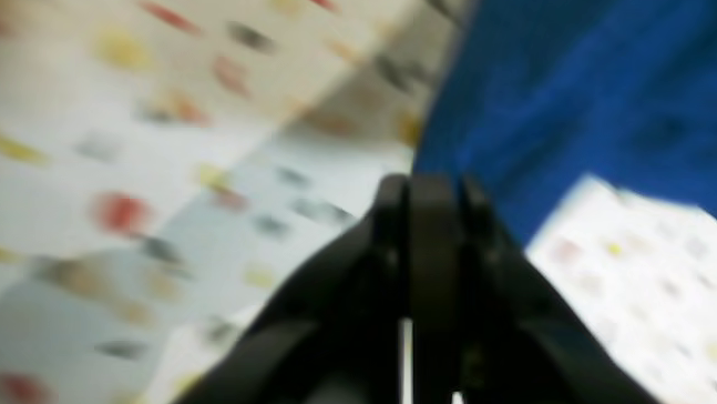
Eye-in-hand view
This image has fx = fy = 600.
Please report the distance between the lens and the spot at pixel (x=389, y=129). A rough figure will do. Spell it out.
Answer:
twenty-three centimetres
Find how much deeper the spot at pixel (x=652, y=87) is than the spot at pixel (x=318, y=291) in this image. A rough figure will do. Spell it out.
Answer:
eighteen centimetres
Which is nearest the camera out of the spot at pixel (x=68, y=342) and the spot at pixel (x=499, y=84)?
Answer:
the spot at pixel (x=68, y=342)
